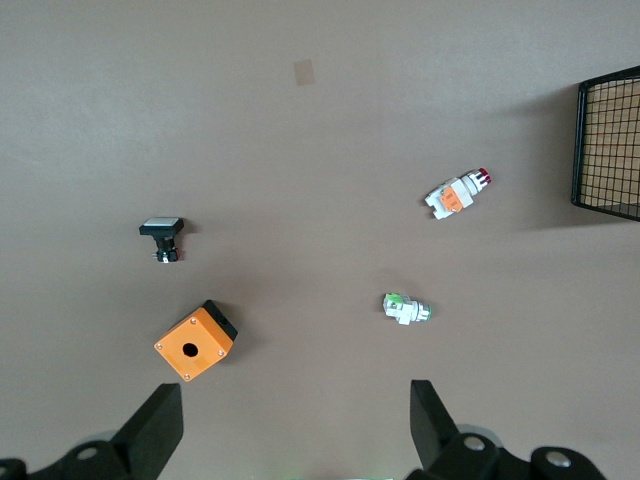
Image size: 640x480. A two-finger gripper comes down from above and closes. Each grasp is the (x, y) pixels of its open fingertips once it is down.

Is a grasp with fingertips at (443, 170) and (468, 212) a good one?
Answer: Yes

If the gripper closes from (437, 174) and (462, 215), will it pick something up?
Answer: Yes

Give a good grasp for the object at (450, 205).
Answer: [[446, 172], [467, 209]]

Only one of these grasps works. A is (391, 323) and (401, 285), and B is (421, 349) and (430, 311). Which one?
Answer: A

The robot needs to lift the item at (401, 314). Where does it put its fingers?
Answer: [[398, 327], [413, 284]]

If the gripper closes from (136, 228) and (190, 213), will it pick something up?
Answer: Yes

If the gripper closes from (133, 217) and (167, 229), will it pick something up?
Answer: No

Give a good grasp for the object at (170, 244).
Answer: [[161, 211], [170, 266]]

